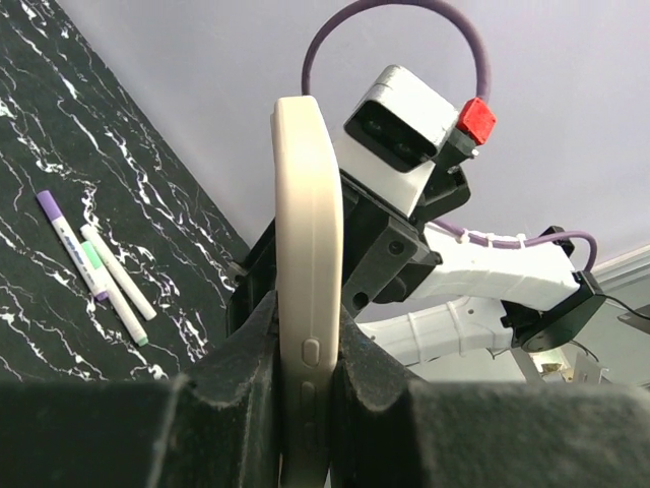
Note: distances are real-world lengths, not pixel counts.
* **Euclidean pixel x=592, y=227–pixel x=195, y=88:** 68.9 cm
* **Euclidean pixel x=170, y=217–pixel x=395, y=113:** 47.5 cm
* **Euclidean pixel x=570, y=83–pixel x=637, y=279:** 36.1 cm
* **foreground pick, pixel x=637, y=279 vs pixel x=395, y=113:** pixel x=395, y=113
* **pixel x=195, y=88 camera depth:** 68.5 cm
